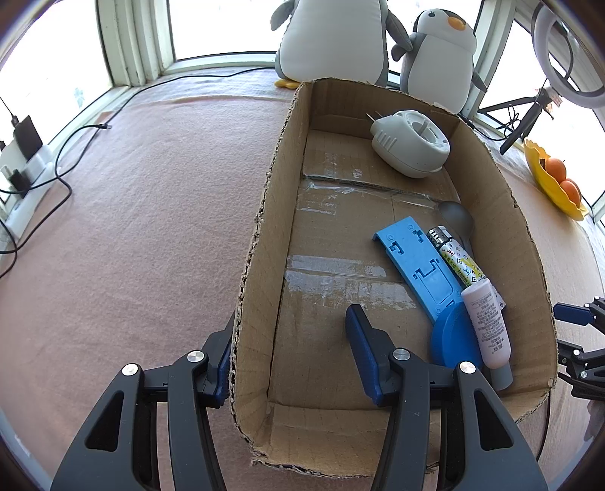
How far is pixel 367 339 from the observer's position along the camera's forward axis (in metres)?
0.09

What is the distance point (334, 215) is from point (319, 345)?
0.09m

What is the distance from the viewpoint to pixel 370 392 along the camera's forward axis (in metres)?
0.07

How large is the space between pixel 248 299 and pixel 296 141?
0.401 feet

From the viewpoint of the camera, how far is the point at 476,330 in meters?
0.10

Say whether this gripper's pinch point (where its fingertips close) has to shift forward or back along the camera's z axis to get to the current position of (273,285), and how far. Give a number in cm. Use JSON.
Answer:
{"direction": "back", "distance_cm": 2.1}

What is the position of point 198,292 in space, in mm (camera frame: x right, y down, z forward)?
(-62, 25, 133)

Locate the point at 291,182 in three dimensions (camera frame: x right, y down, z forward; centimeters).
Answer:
(-0.5, -4.3, 14.1)

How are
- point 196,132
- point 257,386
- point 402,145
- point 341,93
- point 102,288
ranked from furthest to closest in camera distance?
point 196,132 → point 341,93 → point 402,145 → point 102,288 → point 257,386

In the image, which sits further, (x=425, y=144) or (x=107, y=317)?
(x=425, y=144)

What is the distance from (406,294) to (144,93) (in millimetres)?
534

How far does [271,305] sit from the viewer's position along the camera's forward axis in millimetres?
108

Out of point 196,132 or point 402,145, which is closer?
point 402,145

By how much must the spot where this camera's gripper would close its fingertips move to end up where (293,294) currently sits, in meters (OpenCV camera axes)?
(-0.003, -0.010, 0.001)

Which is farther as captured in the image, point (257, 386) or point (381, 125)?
point (381, 125)

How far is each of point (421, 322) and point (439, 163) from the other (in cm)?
12.6

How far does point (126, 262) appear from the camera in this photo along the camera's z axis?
13.7cm

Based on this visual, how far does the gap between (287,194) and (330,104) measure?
0.443 feet

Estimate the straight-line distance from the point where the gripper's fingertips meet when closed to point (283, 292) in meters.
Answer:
0.01

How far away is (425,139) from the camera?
165 mm

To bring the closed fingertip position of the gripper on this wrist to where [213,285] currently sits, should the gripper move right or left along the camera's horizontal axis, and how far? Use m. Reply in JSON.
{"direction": "left", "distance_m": 0.053}

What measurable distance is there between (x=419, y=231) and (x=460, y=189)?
0.298 feet

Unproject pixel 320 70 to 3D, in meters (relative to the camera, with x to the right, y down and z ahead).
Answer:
(0.031, -0.262, 0.260)

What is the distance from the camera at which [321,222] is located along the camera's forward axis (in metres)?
0.16

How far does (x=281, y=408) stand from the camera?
9.9cm

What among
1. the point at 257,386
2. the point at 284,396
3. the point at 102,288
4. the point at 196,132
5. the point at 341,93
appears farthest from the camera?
the point at 196,132

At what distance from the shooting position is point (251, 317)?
7.7cm
